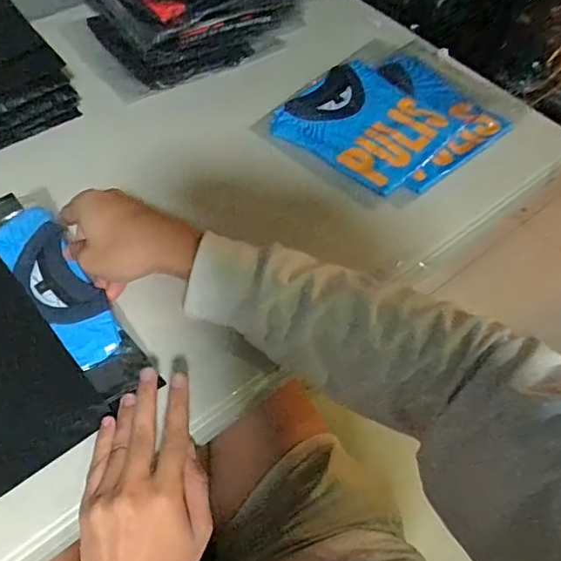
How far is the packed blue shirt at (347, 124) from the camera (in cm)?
59.3
